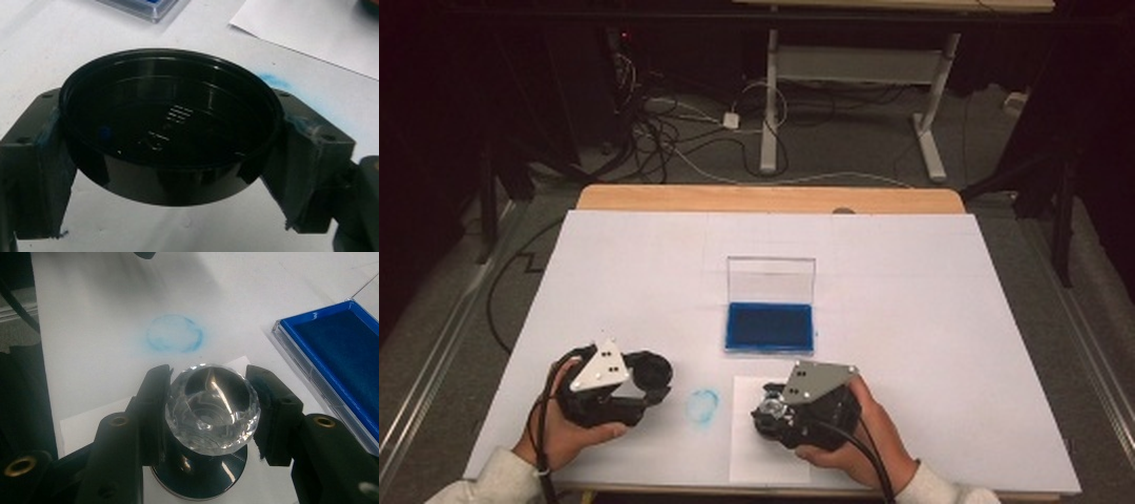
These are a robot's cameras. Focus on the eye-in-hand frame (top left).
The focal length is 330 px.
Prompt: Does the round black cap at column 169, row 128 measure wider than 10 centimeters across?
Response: No

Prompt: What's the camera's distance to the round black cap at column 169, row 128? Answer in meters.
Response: Around 0.103 meters

